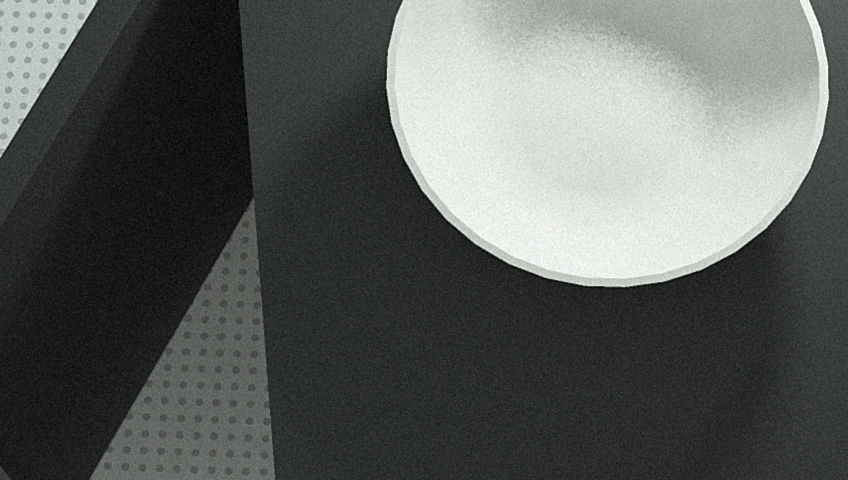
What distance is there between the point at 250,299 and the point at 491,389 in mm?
365

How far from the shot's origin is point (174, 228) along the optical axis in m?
1.072

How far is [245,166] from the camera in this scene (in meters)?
1.141

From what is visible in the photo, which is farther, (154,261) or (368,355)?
(154,261)

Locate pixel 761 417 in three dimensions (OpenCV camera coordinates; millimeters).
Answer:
(119, 62, 821)

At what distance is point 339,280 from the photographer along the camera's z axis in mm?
838

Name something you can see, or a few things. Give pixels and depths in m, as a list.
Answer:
- bowl [608,126]: 0.851 m

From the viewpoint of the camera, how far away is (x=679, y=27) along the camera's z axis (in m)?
0.861

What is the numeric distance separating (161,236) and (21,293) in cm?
15.8

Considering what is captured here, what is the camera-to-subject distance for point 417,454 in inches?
32.22

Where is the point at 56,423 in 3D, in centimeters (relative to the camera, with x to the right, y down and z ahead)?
(-16.3, 8.2, 104.0)

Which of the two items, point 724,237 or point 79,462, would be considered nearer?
point 724,237

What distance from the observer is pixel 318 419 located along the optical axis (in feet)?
2.699

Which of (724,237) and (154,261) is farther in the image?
(154,261)

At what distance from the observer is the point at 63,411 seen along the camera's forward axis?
104.1 centimetres

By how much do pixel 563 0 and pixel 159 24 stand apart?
16.1 cm

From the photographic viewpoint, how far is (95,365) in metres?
1.055

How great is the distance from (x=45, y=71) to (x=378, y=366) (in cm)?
44.3
